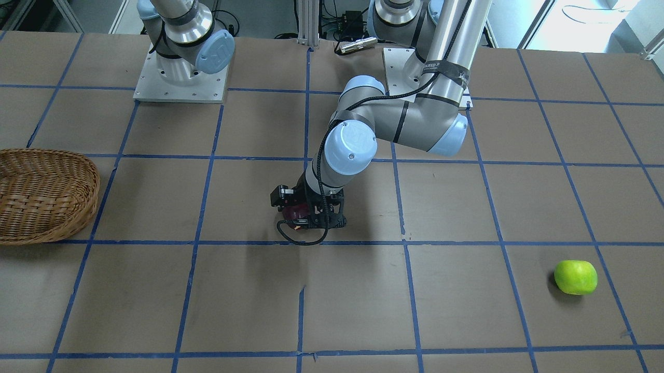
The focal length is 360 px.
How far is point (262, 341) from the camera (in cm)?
74.3
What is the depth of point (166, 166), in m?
0.942
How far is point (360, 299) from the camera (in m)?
0.795
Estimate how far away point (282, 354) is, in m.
0.730
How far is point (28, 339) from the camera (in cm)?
71.9
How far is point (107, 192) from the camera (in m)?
0.895
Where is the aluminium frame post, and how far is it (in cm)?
(307, 10), 108.9 cm
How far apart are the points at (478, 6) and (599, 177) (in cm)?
70.0
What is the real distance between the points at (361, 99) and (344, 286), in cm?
41.7
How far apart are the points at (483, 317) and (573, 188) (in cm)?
45.9
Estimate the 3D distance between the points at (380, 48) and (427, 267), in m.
0.746
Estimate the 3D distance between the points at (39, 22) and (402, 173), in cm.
276.2
